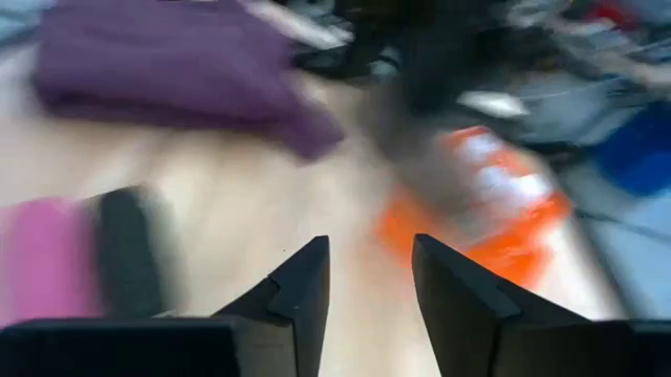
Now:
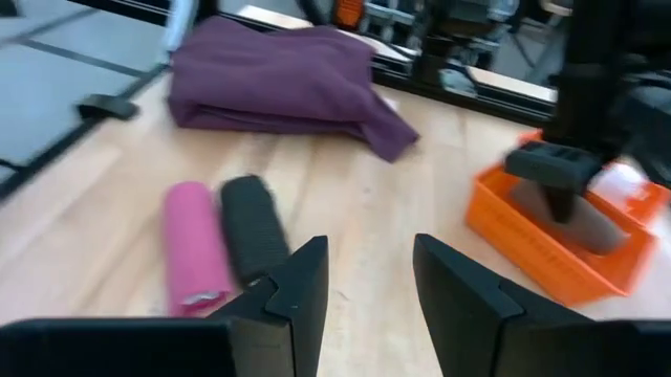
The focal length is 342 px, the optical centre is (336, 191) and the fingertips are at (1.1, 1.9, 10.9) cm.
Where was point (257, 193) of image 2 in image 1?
[140, 211]
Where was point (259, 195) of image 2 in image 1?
[142, 214]
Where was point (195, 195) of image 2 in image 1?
[54, 216]
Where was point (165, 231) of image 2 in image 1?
[10, 266]
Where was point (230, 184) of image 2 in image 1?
[106, 199]
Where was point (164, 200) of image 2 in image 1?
[11, 220]
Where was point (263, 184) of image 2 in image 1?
[151, 197]
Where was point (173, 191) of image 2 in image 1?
[23, 211]
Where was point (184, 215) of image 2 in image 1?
[36, 244]
